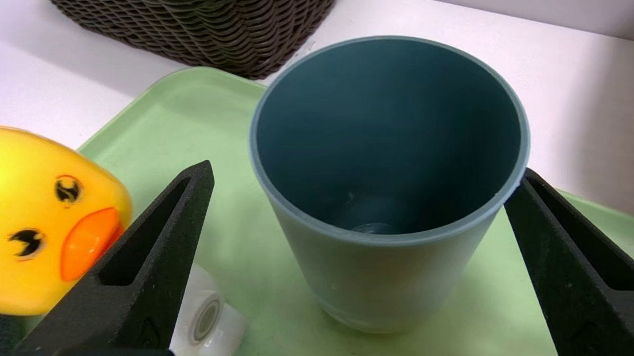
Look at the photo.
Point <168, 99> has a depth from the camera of 0.278 m.
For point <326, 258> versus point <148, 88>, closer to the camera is point <326, 258>.
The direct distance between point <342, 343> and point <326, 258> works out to 0.090 m.
